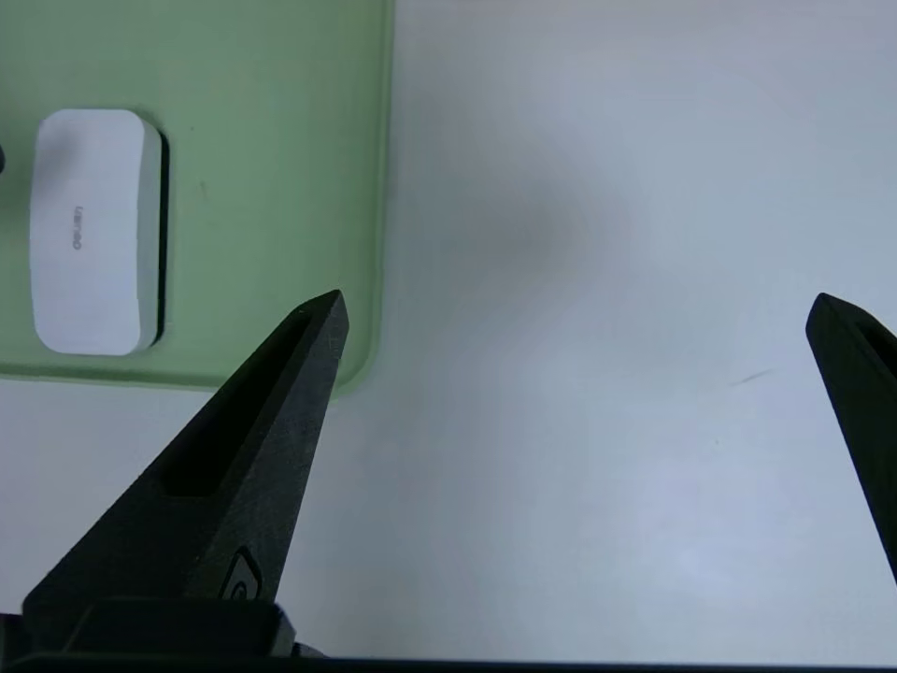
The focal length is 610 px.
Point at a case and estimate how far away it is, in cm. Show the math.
Location: (92, 229)
Edge pixels: (92, 354), (102, 110)
Apparent size = √((102 − 92)² + (354 − 110)²) = 244 px
True size ≈ 12.9 cm
Distance = focal length × true size ÷ apparent size = 610 × 12.9 ÷ 244 = 32.2 cm
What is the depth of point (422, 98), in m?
0.33
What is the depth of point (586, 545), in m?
0.33
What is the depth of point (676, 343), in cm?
32.1
